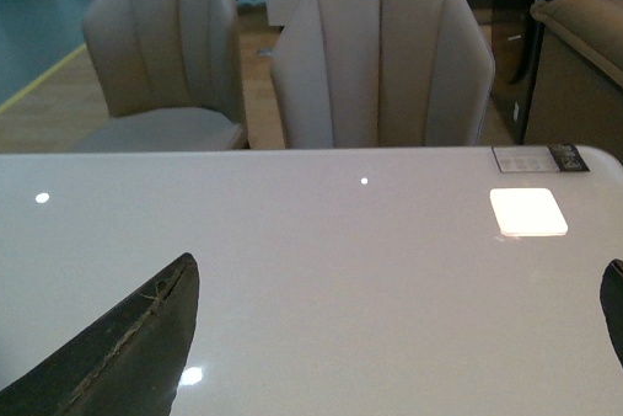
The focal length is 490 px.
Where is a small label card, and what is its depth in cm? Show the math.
Location: (553, 158)
Edges: (495, 158), (581, 158)
Size in pixels = 581 - 495 = 86 px
True size ≈ 13.8 cm
Depth = focal length · true size / size in pixels = 490 · 13.8 / 86 = 78.6 cm
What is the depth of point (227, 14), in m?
1.330
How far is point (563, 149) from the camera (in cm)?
81.6
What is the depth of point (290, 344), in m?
0.501
